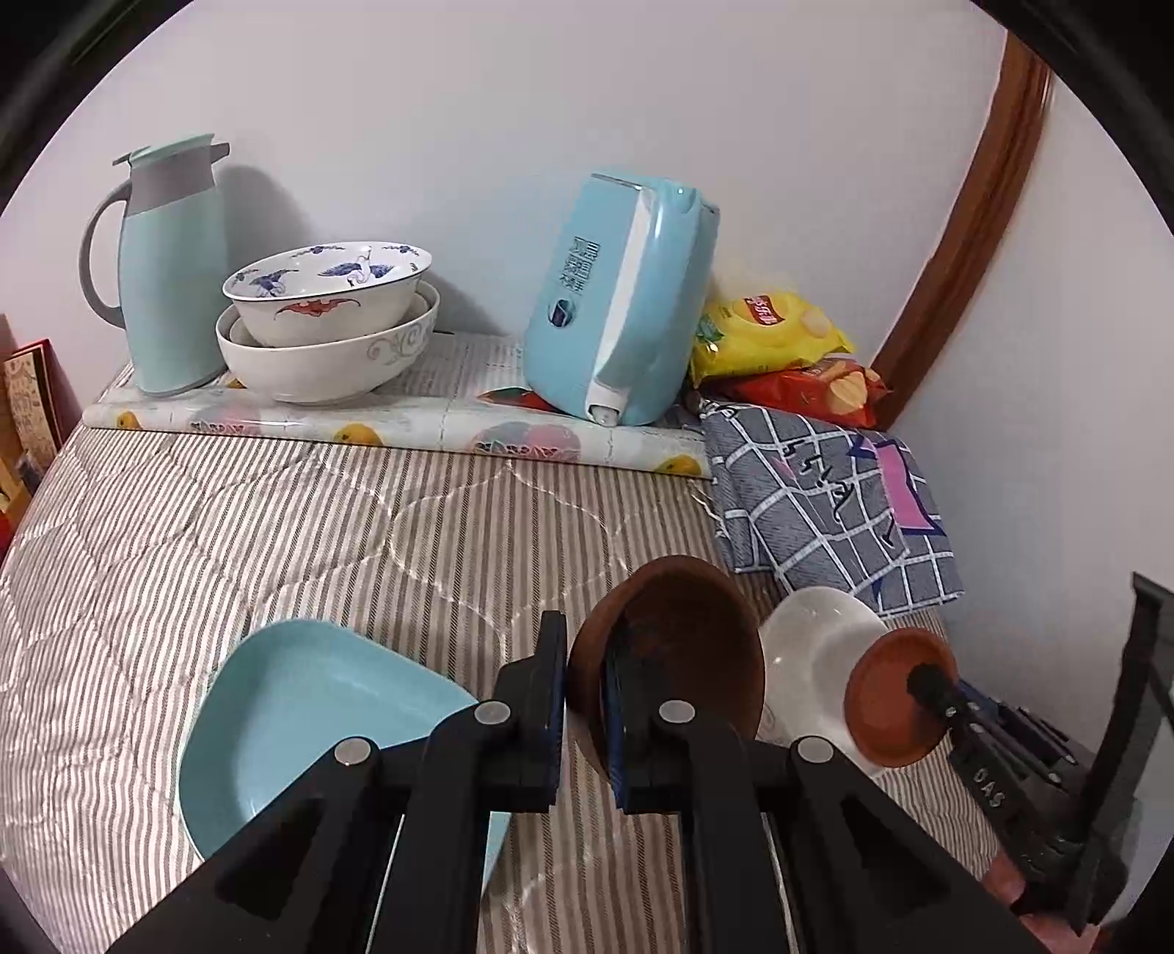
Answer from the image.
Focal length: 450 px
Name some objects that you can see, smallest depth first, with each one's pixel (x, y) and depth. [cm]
- light blue square plate: [292, 690], 17.0 cm
- white patterned bowl: [315, 294], 22.7 cm
- white patterned bowl: [330, 372], 26.2 cm
- gray plaid cloth: [806, 502], 29.8 cm
- white plate: [314, 271], 32.6 cm
- red chip bag: [836, 390], 35.2 cm
- yellow chip bag: [772, 332], 38.3 cm

